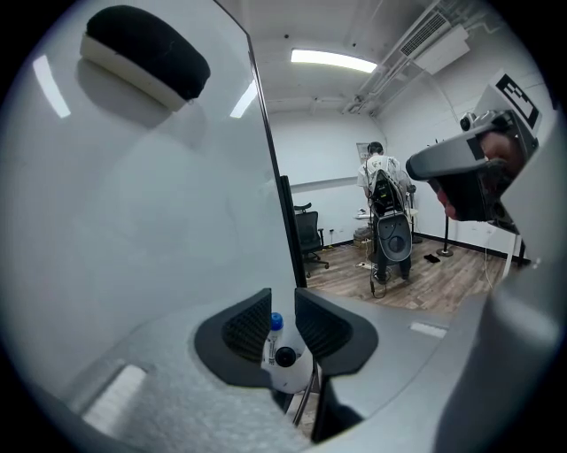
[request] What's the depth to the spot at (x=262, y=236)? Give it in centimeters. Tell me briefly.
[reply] About 20 centimeters from the camera.
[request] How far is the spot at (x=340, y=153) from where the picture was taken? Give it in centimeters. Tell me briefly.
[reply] It's roughly 249 centimeters from the lens.
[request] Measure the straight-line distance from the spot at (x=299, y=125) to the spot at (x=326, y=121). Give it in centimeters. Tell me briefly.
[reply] About 63 centimeters.
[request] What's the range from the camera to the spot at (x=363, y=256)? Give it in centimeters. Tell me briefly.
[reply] That's 213 centimeters.
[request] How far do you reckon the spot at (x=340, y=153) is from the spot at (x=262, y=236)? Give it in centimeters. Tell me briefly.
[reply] ~301 centimeters
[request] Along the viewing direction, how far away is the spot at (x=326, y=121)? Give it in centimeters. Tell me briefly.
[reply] Around 238 centimeters.
